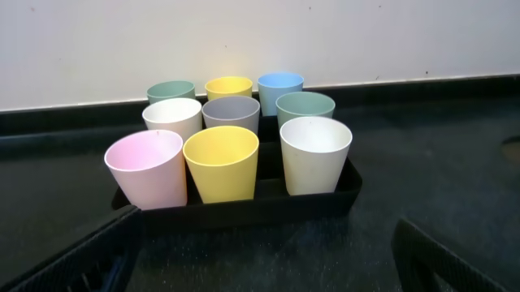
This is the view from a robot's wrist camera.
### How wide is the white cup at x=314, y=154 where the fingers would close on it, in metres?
around 0.064 metres

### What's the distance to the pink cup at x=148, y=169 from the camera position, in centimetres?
around 23.0 centimetres

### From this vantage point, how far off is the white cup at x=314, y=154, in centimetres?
around 24.2 centimetres

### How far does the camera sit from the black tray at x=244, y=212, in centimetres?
around 26.8 centimetres

